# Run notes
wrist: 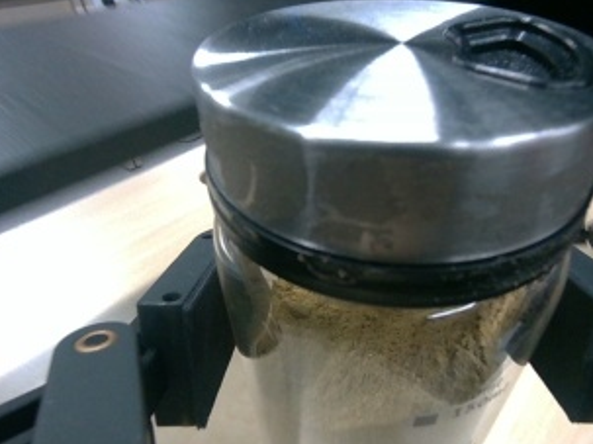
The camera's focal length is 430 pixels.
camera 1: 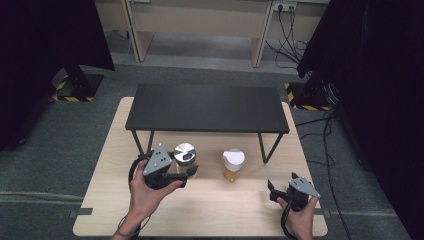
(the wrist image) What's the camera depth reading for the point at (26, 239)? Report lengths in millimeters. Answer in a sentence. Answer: The depth of the point at (26, 239) is 501 mm.
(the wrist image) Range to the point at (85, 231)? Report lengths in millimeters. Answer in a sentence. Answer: The z-distance from the camera to the point at (85, 231) is 506 mm.
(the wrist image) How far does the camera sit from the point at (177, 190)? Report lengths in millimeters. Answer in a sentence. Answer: Relative to the camera, the point at (177, 190) sits at a depth of 568 mm.
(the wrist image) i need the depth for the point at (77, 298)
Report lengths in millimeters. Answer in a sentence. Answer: The distance between the lens and the point at (77, 298) is 422 mm.
